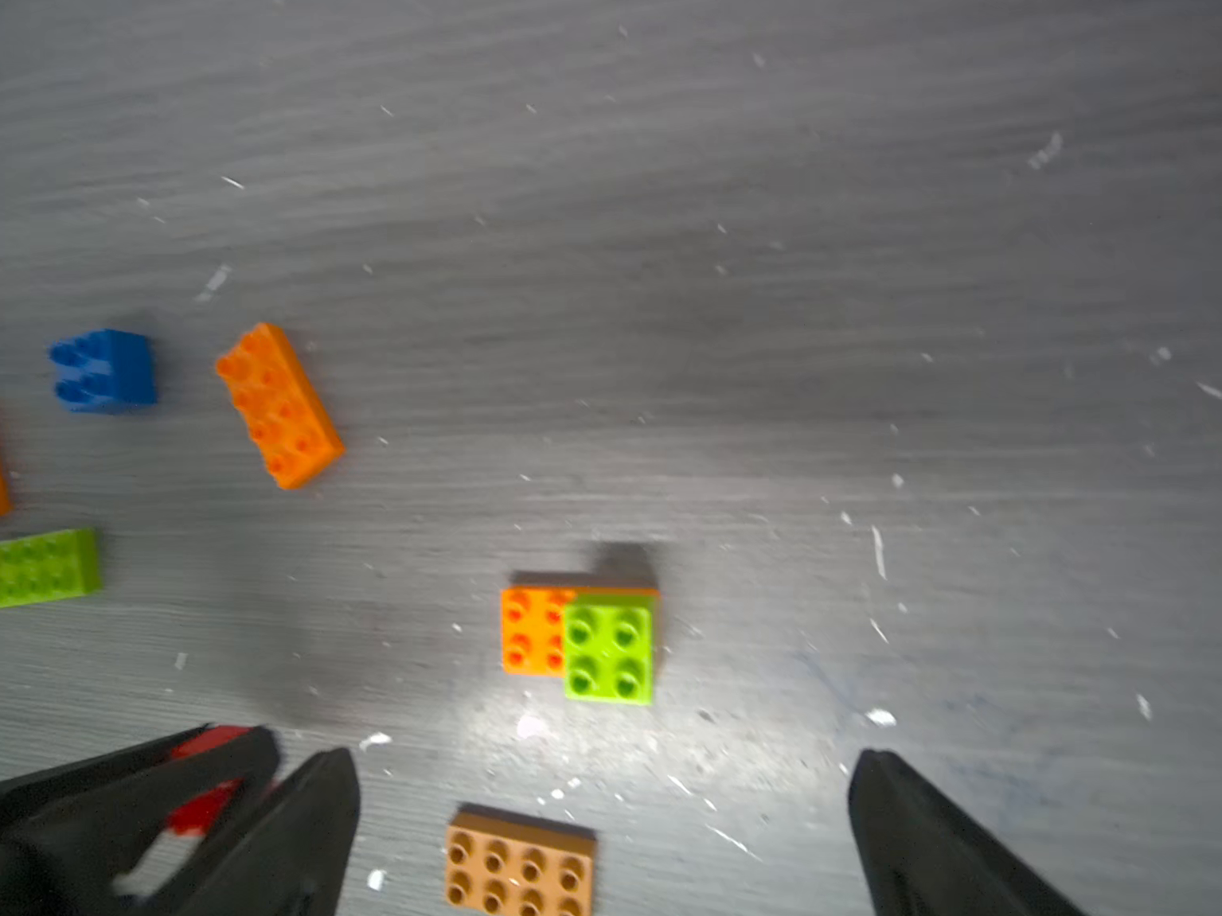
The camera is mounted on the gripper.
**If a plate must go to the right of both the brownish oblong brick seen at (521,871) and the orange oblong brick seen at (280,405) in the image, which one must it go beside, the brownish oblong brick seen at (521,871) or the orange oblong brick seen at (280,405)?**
The brownish oblong brick

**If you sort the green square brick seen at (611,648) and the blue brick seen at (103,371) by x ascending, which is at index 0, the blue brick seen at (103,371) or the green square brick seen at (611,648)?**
The blue brick

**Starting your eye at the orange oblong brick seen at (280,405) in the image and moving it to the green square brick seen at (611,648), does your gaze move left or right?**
Right

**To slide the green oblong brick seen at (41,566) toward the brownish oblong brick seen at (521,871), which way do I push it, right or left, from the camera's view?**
Right

